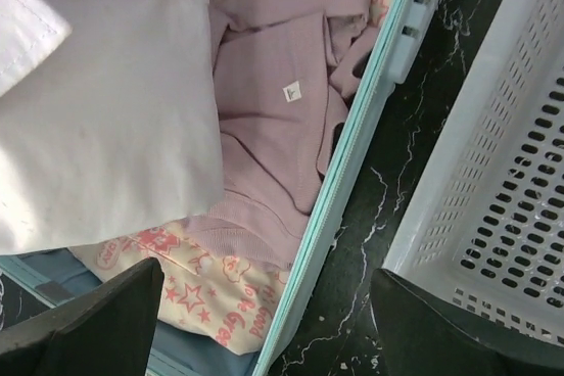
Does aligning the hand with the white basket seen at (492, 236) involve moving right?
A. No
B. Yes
B. Yes
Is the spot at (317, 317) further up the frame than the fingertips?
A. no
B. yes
A. no
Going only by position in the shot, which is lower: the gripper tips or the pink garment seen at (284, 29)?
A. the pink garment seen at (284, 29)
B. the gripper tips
B. the gripper tips
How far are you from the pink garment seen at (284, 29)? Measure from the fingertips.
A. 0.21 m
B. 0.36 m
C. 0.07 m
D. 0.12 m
A. 0.21 m
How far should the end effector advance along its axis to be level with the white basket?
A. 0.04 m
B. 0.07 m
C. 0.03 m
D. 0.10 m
D. 0.10 m
